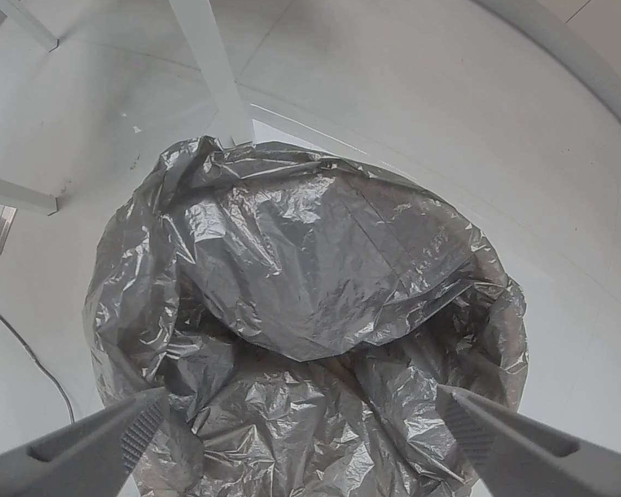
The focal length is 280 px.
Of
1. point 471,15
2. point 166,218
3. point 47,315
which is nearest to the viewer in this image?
point 166,218

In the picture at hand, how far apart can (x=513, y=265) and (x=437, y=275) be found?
0.384m

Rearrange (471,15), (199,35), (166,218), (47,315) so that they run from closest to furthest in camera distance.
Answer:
(166,218) < (199,35) < (47,315) < (471,15)

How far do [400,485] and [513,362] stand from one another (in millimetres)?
99

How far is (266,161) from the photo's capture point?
0.121 m

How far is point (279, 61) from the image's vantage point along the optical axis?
15.86 inches

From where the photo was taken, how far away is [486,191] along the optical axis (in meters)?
0.413

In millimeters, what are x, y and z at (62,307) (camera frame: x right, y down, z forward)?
(-381, 90, 340)

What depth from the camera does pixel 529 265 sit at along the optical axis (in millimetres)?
411

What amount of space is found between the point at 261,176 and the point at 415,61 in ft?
1.526

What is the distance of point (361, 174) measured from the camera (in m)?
0.123

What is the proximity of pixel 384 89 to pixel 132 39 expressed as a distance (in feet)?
1.507

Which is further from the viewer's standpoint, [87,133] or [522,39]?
[522,39]

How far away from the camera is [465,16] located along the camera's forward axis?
445mm

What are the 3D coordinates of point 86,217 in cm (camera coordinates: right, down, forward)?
(-33.9, -4.8, 35.5)

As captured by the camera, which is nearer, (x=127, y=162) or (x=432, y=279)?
(x=432, y=279)

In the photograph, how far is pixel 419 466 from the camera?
0.143 m

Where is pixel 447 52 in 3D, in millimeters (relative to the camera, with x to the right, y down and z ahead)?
(253, -357, 430)

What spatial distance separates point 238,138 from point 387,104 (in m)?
0.237

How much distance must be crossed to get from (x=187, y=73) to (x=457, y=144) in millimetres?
449

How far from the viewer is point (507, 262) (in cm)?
40.8

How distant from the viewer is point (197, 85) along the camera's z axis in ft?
1.276

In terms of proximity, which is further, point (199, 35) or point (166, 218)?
point (199, 35)
